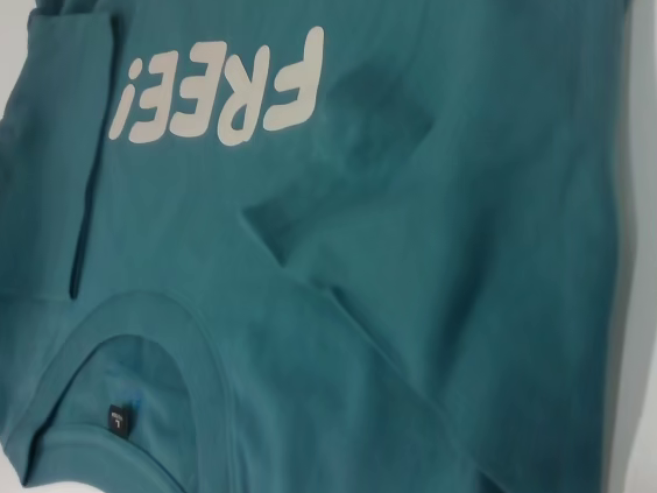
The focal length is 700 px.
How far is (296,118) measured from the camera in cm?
32.5

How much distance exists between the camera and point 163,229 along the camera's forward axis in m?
0.377

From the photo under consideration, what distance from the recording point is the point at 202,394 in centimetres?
32.2

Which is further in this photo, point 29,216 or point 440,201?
point 29,216

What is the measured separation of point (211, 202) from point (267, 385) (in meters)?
0.105

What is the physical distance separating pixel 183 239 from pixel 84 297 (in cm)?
9.4

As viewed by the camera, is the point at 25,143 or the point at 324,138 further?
the point at 25,143

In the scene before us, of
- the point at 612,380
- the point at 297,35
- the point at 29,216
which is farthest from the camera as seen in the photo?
the point at 29,216

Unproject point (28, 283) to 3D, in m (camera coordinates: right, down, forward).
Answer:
(-0.197, 0.025, 0.468)

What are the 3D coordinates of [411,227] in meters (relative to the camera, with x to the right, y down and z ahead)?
(0.029, -0.006, 0.243)

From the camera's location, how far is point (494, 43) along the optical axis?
0.780 ft

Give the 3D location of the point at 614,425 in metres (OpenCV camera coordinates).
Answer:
(0.082, 0.052, 0.204)

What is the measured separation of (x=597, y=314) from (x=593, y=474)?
4.5cm

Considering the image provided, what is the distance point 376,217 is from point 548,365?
0.083m

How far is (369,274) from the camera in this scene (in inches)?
10.08

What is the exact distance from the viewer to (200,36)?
39.6 cm

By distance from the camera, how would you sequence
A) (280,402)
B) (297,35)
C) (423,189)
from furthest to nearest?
(297,35), (280,402), (423,189)

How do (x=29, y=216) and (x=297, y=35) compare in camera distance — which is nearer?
(x=297, y=35)

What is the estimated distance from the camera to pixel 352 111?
0.936ft

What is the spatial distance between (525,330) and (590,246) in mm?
31

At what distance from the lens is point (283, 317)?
0.297 meters

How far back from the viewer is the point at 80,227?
1.429ft

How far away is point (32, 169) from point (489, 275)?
1.244ft
